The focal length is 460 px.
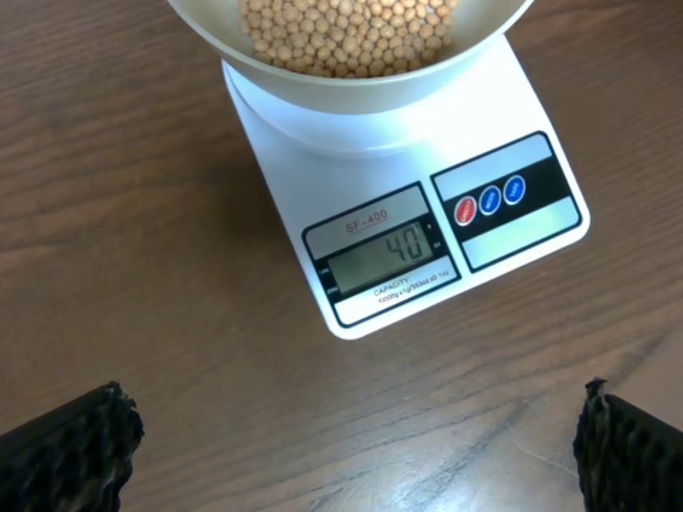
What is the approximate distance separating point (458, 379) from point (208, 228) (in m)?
0.161

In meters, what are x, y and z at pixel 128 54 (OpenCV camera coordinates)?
(-0.126, -0.120, 0.279)

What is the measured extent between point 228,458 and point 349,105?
7.38 inches

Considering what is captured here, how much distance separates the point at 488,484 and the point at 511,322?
0.086m

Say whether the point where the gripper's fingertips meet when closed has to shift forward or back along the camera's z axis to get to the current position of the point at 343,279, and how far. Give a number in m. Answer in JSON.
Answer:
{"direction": "forward", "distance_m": 0.143}

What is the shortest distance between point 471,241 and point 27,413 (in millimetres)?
252

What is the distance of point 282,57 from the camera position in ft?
0.730

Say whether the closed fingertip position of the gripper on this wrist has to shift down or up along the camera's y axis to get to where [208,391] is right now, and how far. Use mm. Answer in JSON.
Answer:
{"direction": "down", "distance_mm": 39}

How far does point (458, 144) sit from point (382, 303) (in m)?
0.094

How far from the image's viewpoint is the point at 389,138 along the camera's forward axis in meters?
0.235

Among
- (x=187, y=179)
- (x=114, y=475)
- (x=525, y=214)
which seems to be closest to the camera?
(x=114, y=475)

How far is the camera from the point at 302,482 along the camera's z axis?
0.793ft

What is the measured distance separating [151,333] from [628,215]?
27.5 cm

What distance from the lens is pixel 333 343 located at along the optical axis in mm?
252

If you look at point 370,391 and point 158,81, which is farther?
point 158,81

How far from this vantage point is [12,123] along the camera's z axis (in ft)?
0.898

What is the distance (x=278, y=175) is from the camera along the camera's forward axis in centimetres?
24.2

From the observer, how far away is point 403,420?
0.245m

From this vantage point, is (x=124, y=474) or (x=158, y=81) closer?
(x=124, y=474)

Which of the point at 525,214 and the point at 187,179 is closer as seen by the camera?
the point at 525,214

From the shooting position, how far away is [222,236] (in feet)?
0.858

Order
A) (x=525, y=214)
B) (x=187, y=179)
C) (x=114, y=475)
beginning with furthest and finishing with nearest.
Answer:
(x=187, y=179)
(x=525, y=214)
(x=114, y=475)

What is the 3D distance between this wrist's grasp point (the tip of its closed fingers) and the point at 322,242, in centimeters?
15.1

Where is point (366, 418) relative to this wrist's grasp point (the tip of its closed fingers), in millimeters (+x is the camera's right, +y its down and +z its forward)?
(10, 53, 150)

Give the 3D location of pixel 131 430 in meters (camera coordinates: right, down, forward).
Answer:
(-0.044, 0.036, 0.098)

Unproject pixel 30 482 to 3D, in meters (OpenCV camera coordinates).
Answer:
(-0.045, 0.033, 0.068)

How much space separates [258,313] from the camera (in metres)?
0.255
